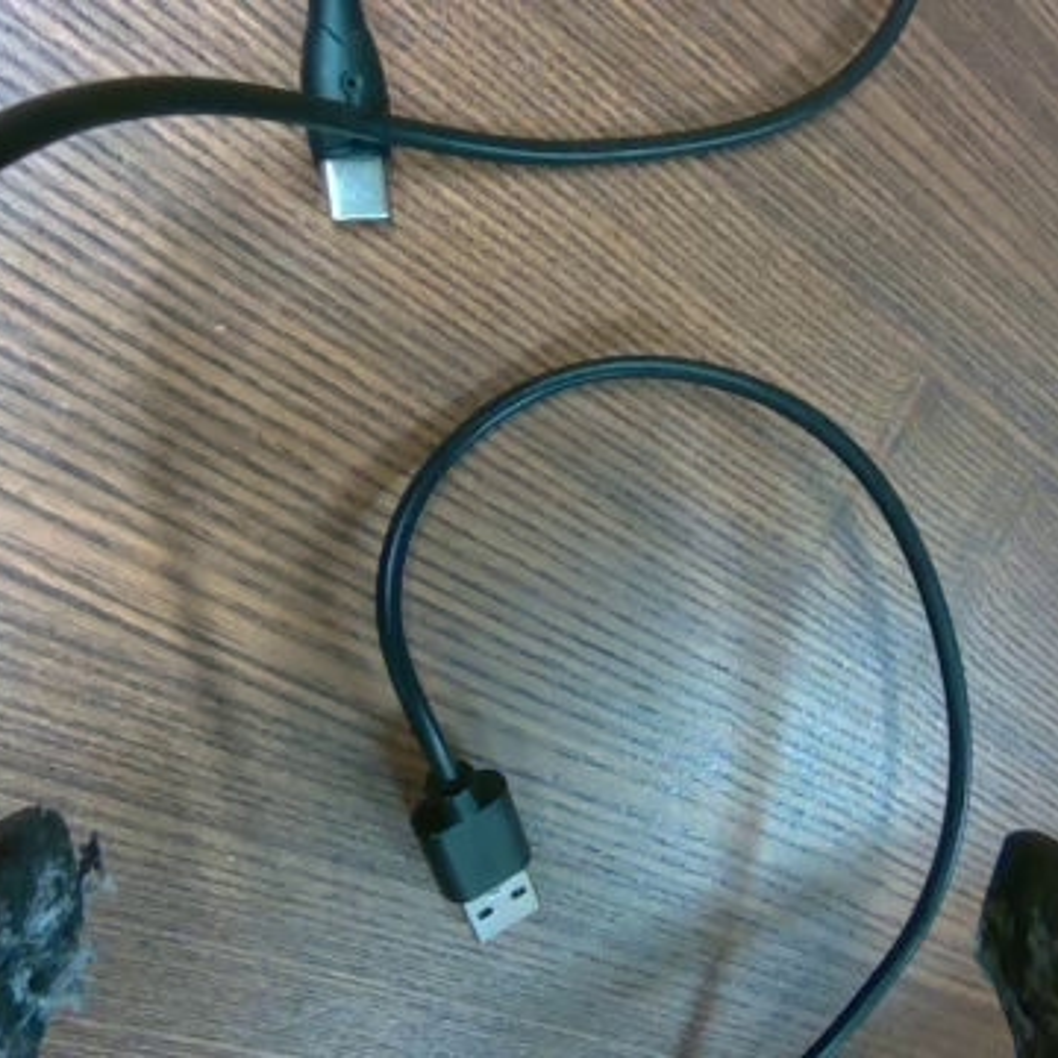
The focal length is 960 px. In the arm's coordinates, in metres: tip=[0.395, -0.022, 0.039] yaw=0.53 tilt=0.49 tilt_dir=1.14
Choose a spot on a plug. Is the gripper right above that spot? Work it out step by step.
Plug: at (468, 827)
Going straight down, the gripper lands at: (406, 708)
Offset right in the picture ≈ 0.009 m
Offset up in the picture ≈ -0.019 m
Picture right, in the arm's axes = (cos(yaw), sin(yaw)) = (cos(0.53), sin(0.53)) = (0.863, 0.506)
Picture up, in the arm's axes = (-sin(yaw), cos(yaw)) = (-0.506, 0.863)
Move = offset right × picture right + offset up × picture up = 0.009 × (0.863, 0.506) + (-0.019) × (-0.506, 0.863) = (0.017, -0.012) m
Goal = tip + move = (0.395, -0.022) + (0.017, -0.012) = (0.412, -0.034) m
Length of the move = √(0.017² + (-0.012)²) = 0.021 m
Lined up (within 0.02 m)? 0.021 ≥ 0.02, so no
